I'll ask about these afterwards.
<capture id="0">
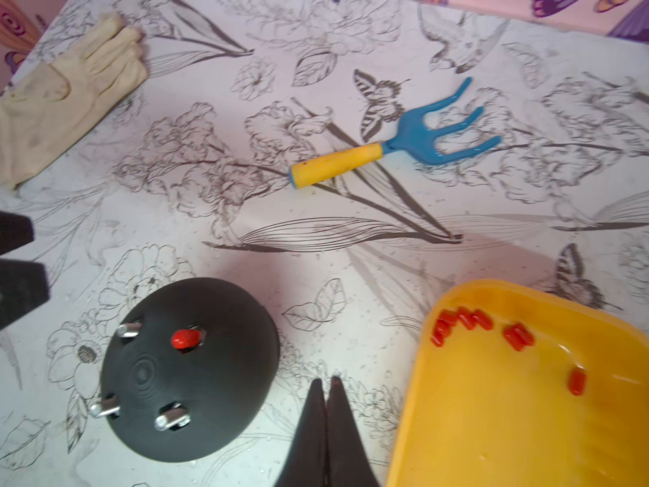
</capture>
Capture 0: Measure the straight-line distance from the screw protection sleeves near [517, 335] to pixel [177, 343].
0.268 meters
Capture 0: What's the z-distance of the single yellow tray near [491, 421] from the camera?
0.235 meters
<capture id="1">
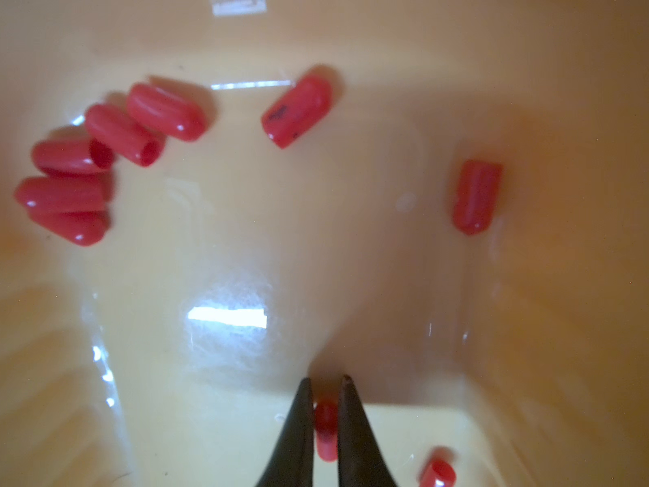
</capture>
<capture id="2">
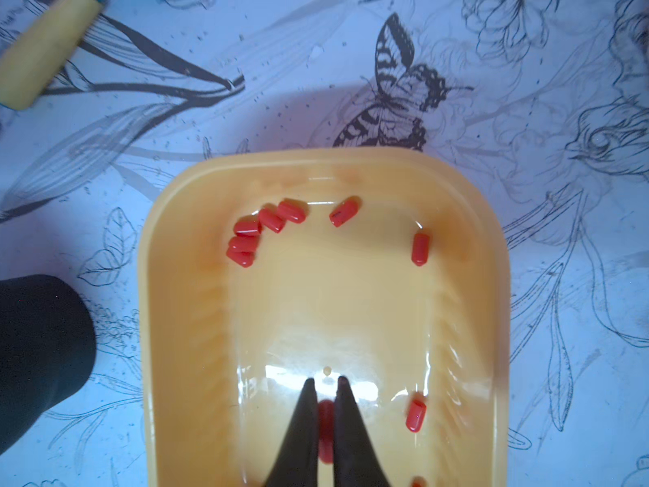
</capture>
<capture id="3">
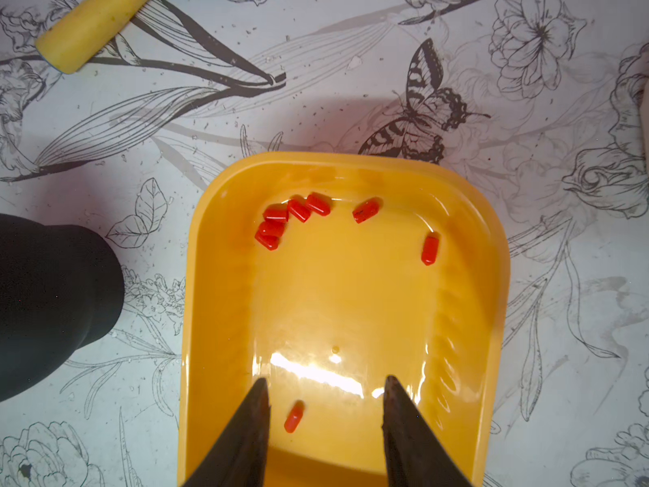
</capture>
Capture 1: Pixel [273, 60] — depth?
0.068 meters
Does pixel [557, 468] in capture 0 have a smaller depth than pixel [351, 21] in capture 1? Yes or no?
No
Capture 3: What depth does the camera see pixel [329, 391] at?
0.215 meters
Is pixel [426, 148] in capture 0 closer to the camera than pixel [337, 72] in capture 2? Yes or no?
No
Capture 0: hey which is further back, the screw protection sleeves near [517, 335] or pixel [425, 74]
Pixel [425, 74]
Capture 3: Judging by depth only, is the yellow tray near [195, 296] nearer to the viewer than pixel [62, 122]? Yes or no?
Yes
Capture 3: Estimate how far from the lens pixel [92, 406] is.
0.251 meters
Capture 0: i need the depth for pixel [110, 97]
0.357 meters
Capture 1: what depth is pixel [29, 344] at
0.085 meters
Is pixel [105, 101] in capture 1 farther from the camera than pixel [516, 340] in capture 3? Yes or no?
No
